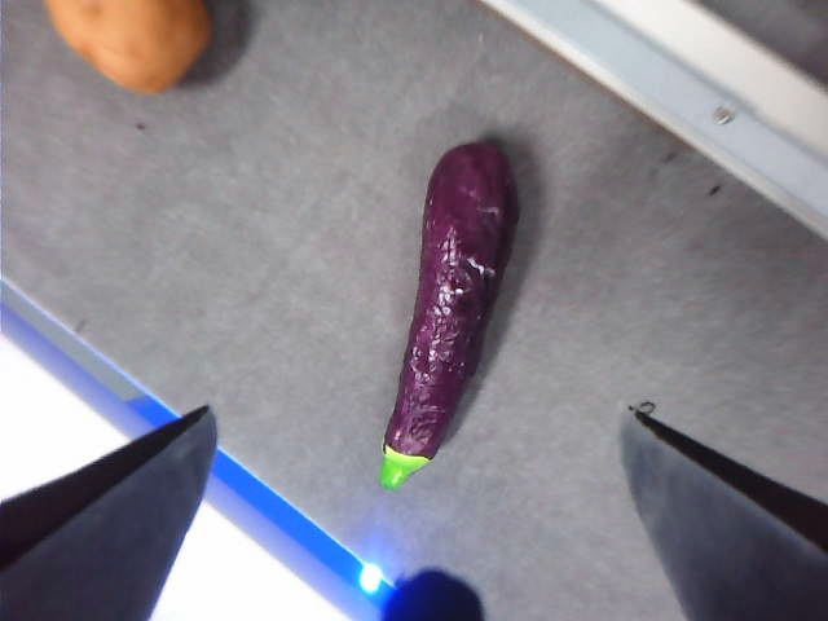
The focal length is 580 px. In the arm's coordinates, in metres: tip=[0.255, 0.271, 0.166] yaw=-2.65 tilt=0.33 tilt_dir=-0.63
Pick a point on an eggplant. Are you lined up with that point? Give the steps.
Eggplant: at (453, 296)
Spot straight below the gripper: (464, 342)
Gap right in the picture ≈ -0.005 m
Gap up in the picture ≈ 0.021 m
Picture right, in the arm's axes = (cos(yaw), sin(yaw)) = (cos(-2.65), sin(-2.65)) = (-0.882, -0.472)
Picture up, in the arm's axes = (-sin(yaw), cos(yaw)) = (0.472, -0.882)
Move = gap right × picture right + gap up × picture up = -0.005 × (-0.882, -0.472) + 0.021 × (0.472, -0.882) = (0.014, -0.016) m
Target = tip + move = (0.255, 0.271) + (0.014, -0.016) = (0.269, 0.255) m
Length of the move = √(0.014² + (-0.016)²) = 0.021 m
Lined up (within 0.02 m)? 0.021 ≥ 0.02, so no
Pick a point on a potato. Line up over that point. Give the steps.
Potato: at (131, 38)
Spot straight below the gripper: (464, 342)
Gap right in the picture ≈ -0.140 m
Gap up in the picture ≈ 0.127 m
Picture right, in the arm's axes = (cos(yaw), sin(yaw)) = (cos(-2.65), sin(-2.65)) = (-0.882, -0.472)
Picture up, in the arm's axes = (-sin(yaw), cos(yaw)) = (0.472, -0.882)
Move = gap right × picture right + gap up × picture up = -0.140 × (-0.882, -0.472) + 0.127 × (0.472, -0.882) = (0.183, -0.046) m
Target = tip + move = (0.255, 0.271) + (0.183, -0.046) = (0.438, 0.225) m
Length of the move = √(0.183² + (-0.046)²) = 0.189 m
Lined up to begin with (within 0.02 m)? 0.189 ≥ 0.02, so no
